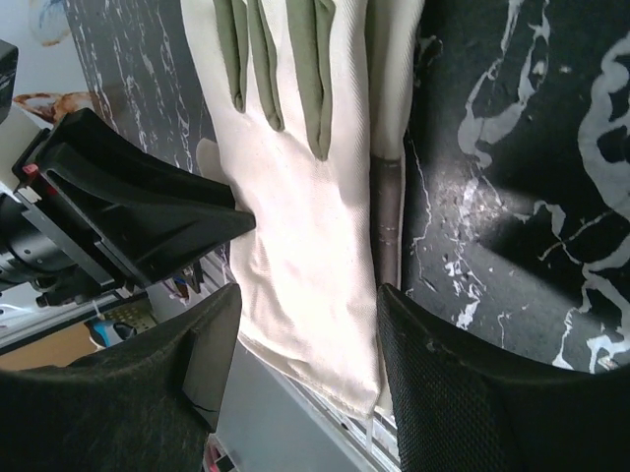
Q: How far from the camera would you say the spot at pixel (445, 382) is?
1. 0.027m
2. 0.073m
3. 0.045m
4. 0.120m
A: 2.
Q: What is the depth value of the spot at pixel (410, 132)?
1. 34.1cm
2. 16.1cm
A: 2.
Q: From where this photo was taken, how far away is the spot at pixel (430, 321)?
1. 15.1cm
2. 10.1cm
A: 2.
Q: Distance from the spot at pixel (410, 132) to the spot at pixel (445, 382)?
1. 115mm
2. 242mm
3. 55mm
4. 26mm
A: 1.
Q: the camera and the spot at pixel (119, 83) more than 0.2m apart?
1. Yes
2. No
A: 1.
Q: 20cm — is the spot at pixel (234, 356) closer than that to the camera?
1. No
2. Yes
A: 1.
